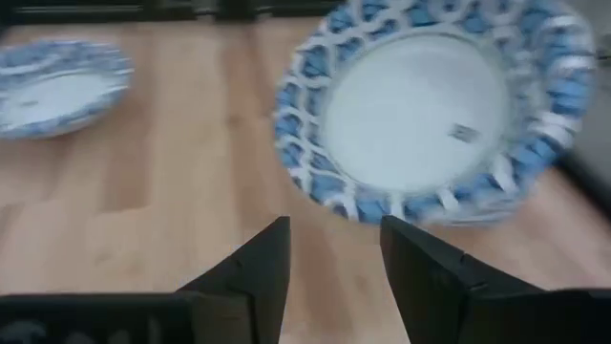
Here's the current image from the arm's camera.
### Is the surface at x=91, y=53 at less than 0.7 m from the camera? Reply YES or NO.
YES.

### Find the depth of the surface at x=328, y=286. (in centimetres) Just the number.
27.7

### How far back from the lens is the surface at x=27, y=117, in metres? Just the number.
0.374

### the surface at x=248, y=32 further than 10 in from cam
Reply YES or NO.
YES.

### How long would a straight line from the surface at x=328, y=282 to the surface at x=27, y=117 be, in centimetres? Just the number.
40.8

